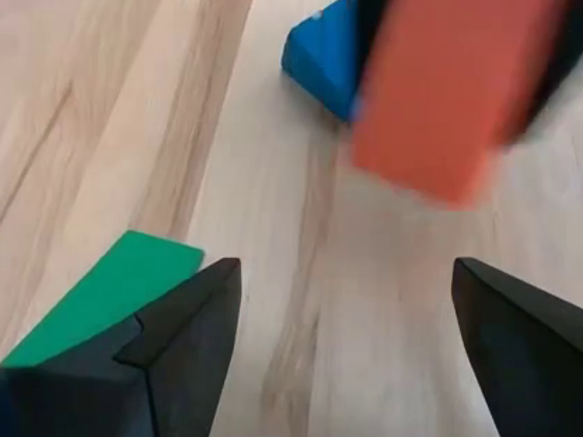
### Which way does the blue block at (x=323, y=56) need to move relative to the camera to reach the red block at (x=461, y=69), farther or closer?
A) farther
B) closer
B

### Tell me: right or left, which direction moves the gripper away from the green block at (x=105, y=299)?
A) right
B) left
A

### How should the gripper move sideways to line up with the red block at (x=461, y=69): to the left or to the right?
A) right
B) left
A

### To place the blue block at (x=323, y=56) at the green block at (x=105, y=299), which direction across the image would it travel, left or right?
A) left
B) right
A

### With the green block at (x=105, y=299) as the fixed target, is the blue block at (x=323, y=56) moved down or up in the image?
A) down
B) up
A

